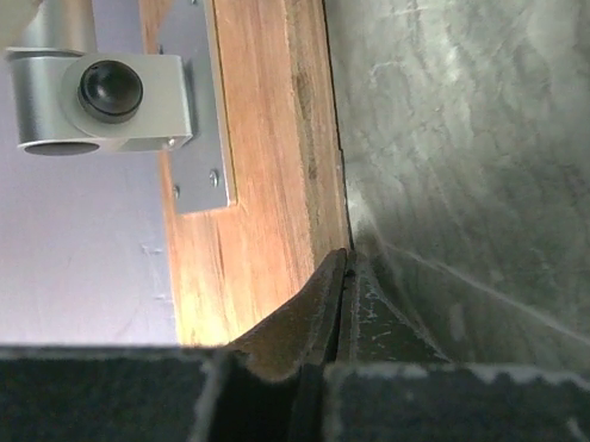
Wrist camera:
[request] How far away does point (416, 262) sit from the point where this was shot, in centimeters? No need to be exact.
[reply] 13
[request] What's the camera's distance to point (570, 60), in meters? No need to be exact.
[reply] 0.08
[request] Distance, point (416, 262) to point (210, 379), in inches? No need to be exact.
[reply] 4
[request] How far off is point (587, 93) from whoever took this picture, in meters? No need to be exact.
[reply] 0.08
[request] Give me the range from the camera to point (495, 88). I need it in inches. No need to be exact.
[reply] 4
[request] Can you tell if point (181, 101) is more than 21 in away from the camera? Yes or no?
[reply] no
